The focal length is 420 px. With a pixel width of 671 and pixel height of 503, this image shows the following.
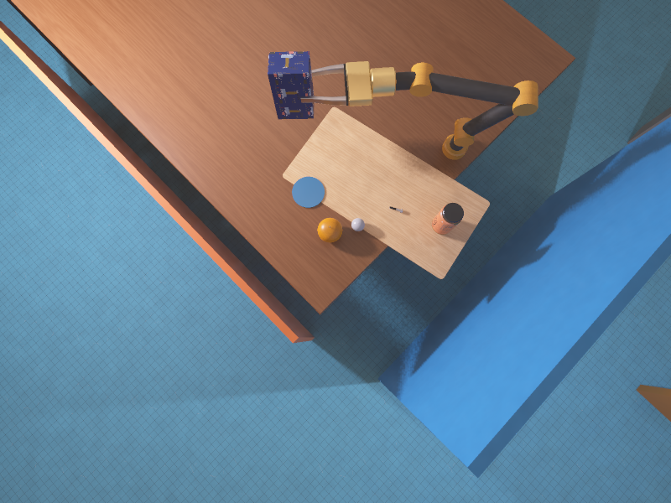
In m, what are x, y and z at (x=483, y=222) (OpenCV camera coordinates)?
(0.710, -0.139, 2.036)

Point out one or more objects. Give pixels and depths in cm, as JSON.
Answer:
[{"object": "jar", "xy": [447, 218], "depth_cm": 114.9}, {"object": "box", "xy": [291, 84], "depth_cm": 103.1}, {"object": "coaster", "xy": [308, 192], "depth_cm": 130.1}]

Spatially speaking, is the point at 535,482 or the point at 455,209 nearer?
the point at 455,209

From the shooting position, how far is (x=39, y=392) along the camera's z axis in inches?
74.11

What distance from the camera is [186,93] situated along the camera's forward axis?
1.374 meters

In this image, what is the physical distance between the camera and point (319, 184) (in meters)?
1.306

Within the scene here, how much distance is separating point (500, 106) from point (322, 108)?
549 mm

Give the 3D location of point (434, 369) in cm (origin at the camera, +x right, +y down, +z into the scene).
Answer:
(28.0, 33.3, 119.8)

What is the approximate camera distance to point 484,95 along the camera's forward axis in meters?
1.041

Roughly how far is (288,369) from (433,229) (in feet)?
3.287

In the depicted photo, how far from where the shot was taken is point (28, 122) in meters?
2.141

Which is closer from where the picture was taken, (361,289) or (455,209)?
(455,209)

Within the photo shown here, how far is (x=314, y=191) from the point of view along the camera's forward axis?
130.1 centimetres

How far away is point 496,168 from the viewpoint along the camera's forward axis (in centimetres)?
209.0

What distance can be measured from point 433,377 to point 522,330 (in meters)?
0.346

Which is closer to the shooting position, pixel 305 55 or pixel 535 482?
pixel 305 55

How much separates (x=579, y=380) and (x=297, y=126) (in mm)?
1645

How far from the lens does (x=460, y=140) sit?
1211 millimetres
